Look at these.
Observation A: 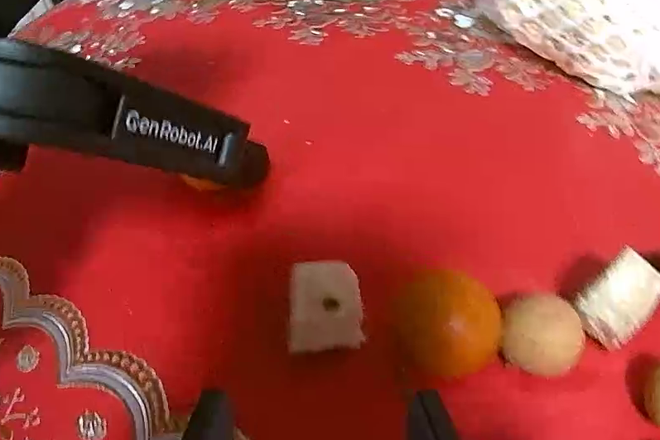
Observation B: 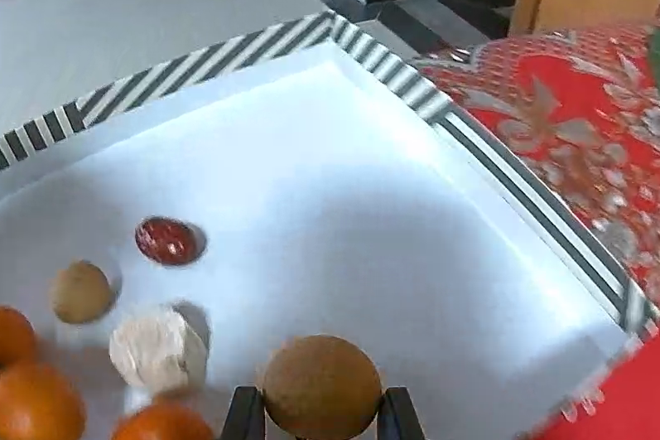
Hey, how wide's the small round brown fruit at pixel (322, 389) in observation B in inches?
Something like 1.1 in.

